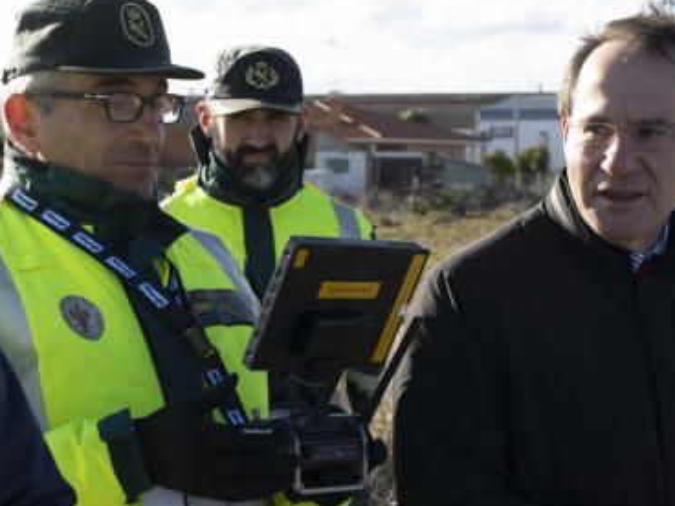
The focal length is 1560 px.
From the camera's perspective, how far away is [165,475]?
2.84 m

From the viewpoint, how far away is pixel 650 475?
10.3 ft

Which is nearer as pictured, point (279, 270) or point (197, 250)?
point (279, 270)

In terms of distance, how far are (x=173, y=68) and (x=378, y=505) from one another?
180 inches

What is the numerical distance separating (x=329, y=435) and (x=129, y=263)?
544mm

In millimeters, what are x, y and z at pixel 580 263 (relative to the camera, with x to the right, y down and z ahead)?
(497, 22, 3240)

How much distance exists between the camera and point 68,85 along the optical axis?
317 cm

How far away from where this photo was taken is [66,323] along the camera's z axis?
118 inches

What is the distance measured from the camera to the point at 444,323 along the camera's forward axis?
3.18m

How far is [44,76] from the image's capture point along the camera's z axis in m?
3.18

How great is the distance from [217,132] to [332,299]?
2.83 metres

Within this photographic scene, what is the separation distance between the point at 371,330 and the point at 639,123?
2.42 ft

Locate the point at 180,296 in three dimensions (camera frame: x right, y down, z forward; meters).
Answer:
(-0.32, 0.09, 3.17)

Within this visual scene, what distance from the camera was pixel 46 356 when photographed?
298 centimetres

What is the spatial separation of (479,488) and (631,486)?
0.31 meters

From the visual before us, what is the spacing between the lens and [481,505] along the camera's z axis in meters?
3.04

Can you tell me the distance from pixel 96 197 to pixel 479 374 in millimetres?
848

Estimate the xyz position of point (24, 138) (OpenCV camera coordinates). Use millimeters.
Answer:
(-648, -237, 3239)

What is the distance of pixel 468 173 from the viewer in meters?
63.8
